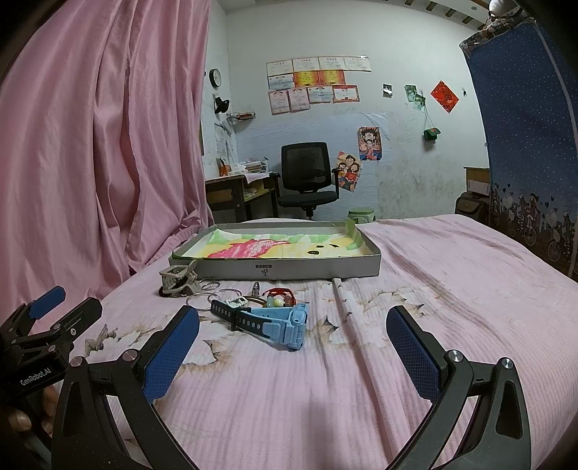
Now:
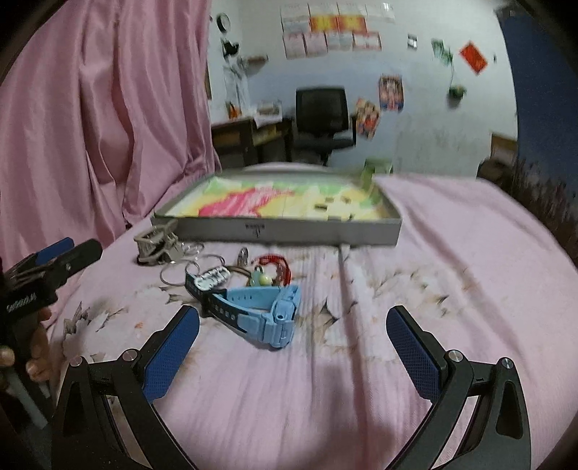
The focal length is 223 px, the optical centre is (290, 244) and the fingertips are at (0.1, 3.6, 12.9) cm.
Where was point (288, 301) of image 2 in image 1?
[301, 310]
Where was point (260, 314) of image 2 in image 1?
[281, 320]
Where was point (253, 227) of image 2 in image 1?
[262, 267]
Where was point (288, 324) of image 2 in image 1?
[302, 326]
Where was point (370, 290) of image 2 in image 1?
[360, 306]
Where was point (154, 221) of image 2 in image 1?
[171, 261]
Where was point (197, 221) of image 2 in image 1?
[213, 262]
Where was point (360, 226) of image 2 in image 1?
[347, 260]
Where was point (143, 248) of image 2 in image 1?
[168, 282]
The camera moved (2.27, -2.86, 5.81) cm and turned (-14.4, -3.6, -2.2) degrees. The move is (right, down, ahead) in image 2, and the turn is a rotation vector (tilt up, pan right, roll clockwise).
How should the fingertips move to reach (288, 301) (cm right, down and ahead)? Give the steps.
Match in image 1: (301, 310)
Lens distortion: small
Corrected for the turn = (301, 310) rotated by (14.4, 3.6, 2.2) degrees = (313, 253)
Shift in y = 253 - 301 = -48 px
Pixels from centre = 253 - 244 = 9 px
Depth = (focal length · move down - pixels from centre · move ahead) / shift = (223 · (-2.86) - 9 · 5.81) / (-48) = (-637.78 - 52.29) / (-48) = -690.07 / (-48) = 14.4 cm
Right of the camera = (x - centre x) · depth / focal length = (288 - 290) · 14.4 / 223 = -0.1 cm
Down from the camera = (y - centre y) · depth / focal length = (301 - 244) · 14.4 / 223 = 3.7 cm
From the fingertips = (right, down, depth) - fingertips = (-0.1, 3.7, 14.4) - (0.1, 3.6, 12.9) = (-0.2, 0.1, 1.5) cm
Would closing now pinch that exact spot? maybe
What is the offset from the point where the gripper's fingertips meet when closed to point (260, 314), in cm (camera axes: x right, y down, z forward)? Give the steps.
Match in image 1: (281, 320)
Lens distortion: small
Corrected for the turn = (281, 320) rotated by (14.4, 3.6, 2.2) degrees = (293, 261)
Shift in y = 261 - 314 = -53 px
Pixels from centre = 261 - 244 = 17 px
Depth = (focal length · move down - pixels from centre · move ahead) / shift = (223 · (-2.86) - 17 · 5.81) / (-53) = (-637.78 - 98.77) / (-53) = -736.55 / (-53) = 13.9 cm
Right of the camera ≈ -2.0 cm
Down from the camera ≈ 4.6 cm
From the fingertips = (right, down, depth) - fingertips = (-2.0, 4.6, 13.9) - (0.1, 3.6, 12.9) = (-2.1, 1.0, 1.0) cm
Would closing now pinch that exact spot? maybe
